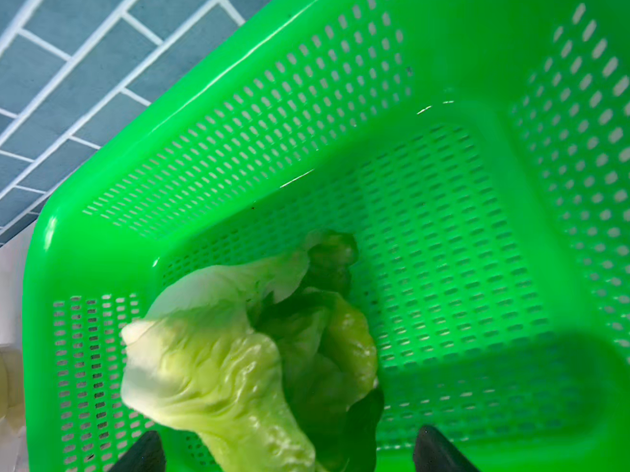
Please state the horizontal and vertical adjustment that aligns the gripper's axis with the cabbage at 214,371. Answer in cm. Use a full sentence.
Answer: The in-plane displacement from the gripper axis to the cabbage at 214,371 amounts to 3.1 centimetres to the left and 2.2 centimetres down.
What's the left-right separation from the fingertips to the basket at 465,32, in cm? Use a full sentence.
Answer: Relative to the jaws, the side-to-side position of the basket at 465,32 is 9.5 centimetres to the right.
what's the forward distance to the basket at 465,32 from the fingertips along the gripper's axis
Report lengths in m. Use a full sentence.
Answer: The approach depth from the fingertips to the basket at 465,32 is about 0.140 metres.
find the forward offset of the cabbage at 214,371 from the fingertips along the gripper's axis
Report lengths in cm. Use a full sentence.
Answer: In the gripper's forward direction, the gap from the tips to the cabbage at 214,371 measures 4.8 centimetres.
